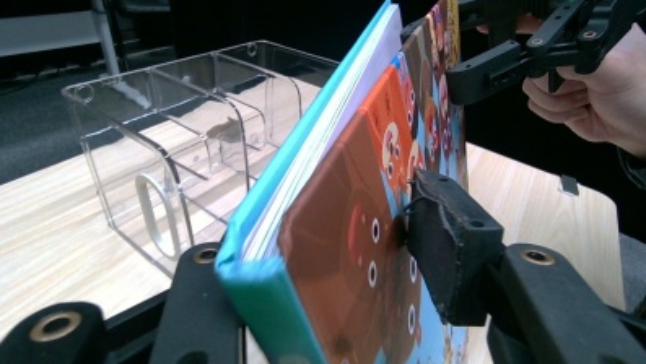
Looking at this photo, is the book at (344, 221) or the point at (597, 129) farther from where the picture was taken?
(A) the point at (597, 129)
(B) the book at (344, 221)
A
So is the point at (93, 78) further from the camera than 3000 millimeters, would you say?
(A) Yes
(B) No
B
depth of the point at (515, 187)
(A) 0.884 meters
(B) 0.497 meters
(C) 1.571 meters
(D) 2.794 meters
B
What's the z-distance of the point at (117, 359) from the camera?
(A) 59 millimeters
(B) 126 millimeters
A
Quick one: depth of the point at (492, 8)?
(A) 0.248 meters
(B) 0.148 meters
A
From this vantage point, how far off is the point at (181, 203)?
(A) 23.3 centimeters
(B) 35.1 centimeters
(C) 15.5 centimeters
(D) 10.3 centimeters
A
